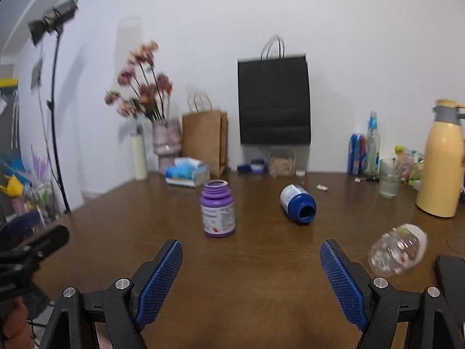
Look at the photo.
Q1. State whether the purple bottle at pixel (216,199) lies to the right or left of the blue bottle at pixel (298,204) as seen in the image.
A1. left

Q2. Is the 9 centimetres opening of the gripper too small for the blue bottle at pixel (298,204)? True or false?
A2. false

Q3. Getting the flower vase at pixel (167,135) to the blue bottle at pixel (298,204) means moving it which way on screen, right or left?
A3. right

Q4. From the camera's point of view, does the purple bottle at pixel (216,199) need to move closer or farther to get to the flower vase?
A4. farther

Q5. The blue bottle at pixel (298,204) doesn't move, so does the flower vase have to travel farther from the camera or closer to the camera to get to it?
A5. closer

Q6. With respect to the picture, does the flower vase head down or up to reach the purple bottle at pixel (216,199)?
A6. down

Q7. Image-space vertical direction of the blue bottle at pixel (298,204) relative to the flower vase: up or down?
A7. down

